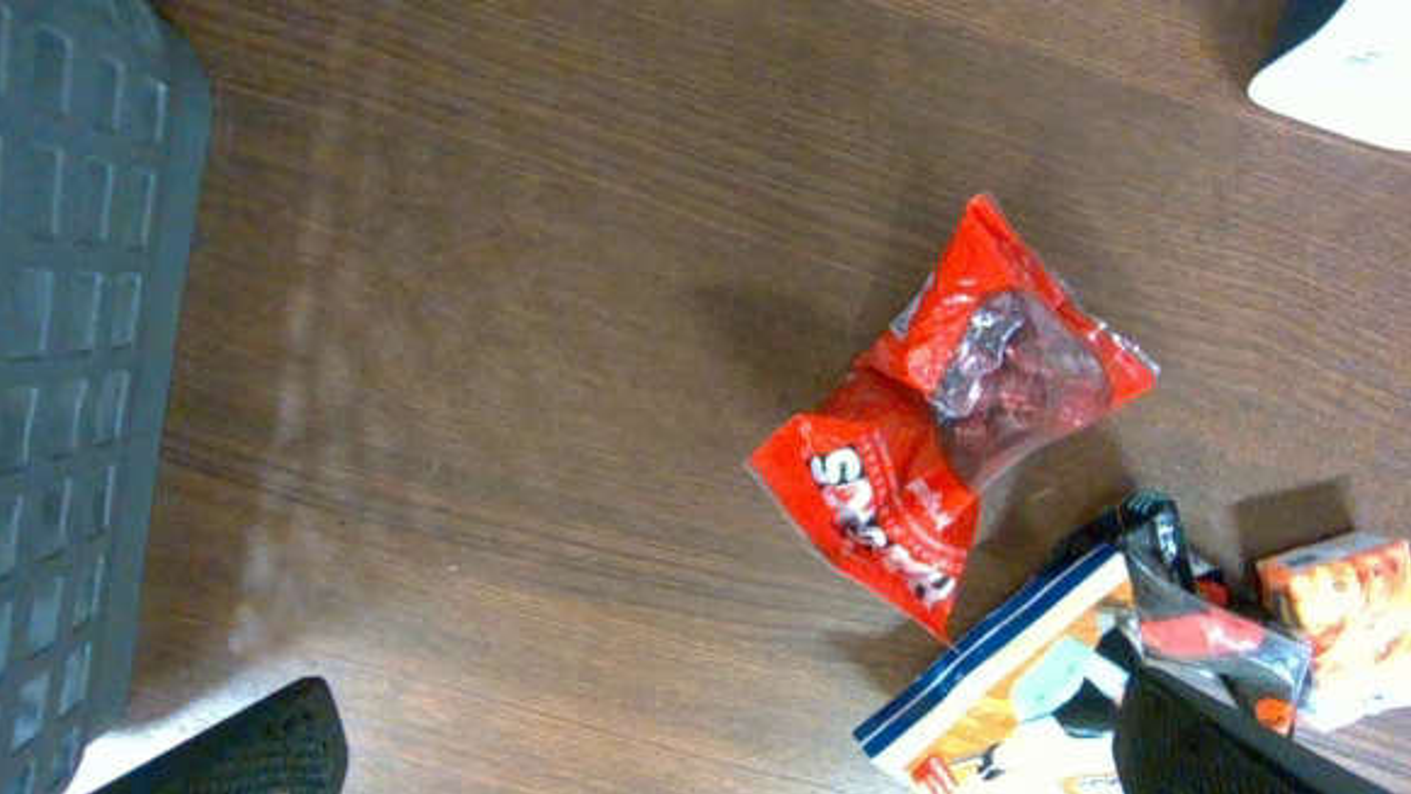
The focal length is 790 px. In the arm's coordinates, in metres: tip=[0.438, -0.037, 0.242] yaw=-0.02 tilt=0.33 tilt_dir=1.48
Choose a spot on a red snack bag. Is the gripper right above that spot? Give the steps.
Red snack bag: at (953, 426)
Spot straight below the gripper: (719, 443)
Offset right in the picture: about 0.093 m
Offset up in the picture: about 0.011 m
Picture right, in the arm's axes = (cos(yaw), sin(yaw)) = (cos(-0.02), sin(-0.02)) = (1.000, -0.020)
Picture up, in the arm's axes = (-sin(yaw), cos(yaw)) = (0.020, 1.000)
Move = offset right * picture right + offset up * picture up = 0.093 * (1.000, -0.020) + 0.011 * (0.020, 1.000) = (0.093, 0.009) m
New position = tip + move = (0.438, -0.037) + (0.093, 0.009) = (0.531, -0.028) m
Distance to move = sqrt(0.093^2 + 0.009^2) = 0.093 m
Lined up (within 0.02 m)? 0.093 >= 0.02, so no
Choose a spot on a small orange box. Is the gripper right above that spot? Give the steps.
Small orange box: at (1349, 625)
Spot straight below the gripper: (719, 443)
Offset right in the picture: about 0.265 m
Offset up in the picture: about -0.072 m
Picture right, in the arm's axes = (cos(yaw), sin(yaw)) = (cos(-0.02), sin(-0.02)) = (1.000, -0.020)
Picture up, in the arm's axes = (-sin(yaw), cos(yaw)) = (0.020, 1.000)
Move = offset right * picture right + offset up * picture up = 0.265 * (1.000, -0.020) + (-0.072) * (0.020, 1.000) = (0.264, -0.077) m
New position = tip + move = (0.438, -0.037) + (0.264, -0.077) = (0.702, -0.114) m
Distance to move = sqrt(0.264^2 + (-0.077)^2) = 0.275 m
Lined up (within 0.02 m)? 0.275 >= 0.02, so no
